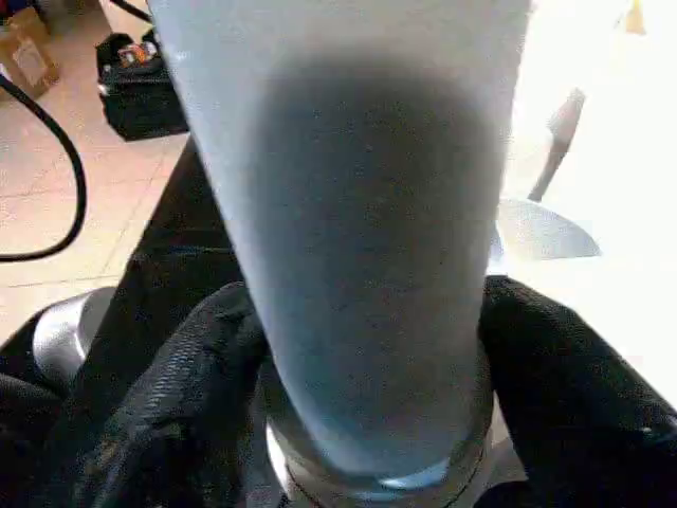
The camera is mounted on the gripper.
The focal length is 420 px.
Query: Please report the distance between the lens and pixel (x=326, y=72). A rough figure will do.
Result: The estimated depth of pixel (x=326, y=72) from the camera is 4 cm.
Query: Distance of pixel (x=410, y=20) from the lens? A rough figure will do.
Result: Seen from the camera, pixel (x=410, y=20) lies at a depth of 4 cm.
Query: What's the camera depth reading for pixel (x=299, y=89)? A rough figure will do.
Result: The range from the camera to pixel (x=299, y=89) is 5 cm.
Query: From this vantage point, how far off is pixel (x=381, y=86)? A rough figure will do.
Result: From where the picture was taken, pixel (x=381, y=86) is about 4 cm away.
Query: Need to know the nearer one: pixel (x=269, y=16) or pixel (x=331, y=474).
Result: Between pixel (x=269, y=16) and pixel (x=331, y=474), the lens is nearest to pixel (x=269, y=16).
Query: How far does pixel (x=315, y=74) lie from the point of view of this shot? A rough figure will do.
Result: Measured from the camera, pixel (x=315, y=74) is 4 cm away.
